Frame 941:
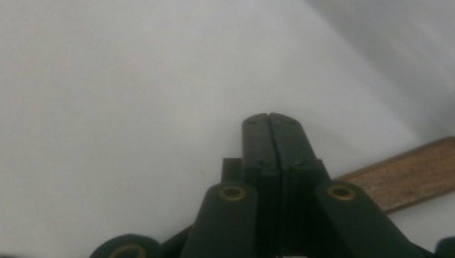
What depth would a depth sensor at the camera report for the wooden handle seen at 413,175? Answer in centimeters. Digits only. 10.2
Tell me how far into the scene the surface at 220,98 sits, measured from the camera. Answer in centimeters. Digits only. 11.8
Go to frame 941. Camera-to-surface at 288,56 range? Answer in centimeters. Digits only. 11.8
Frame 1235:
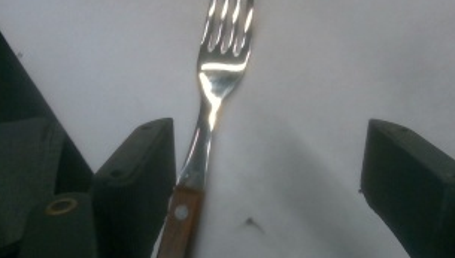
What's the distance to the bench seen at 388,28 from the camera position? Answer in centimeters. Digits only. 14.7
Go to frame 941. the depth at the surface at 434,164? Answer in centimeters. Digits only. 10.2
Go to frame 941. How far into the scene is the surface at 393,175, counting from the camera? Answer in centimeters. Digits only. 10.3
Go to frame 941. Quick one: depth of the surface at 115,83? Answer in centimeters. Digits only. 12.3
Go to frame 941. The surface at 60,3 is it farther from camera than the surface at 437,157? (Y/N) Y.
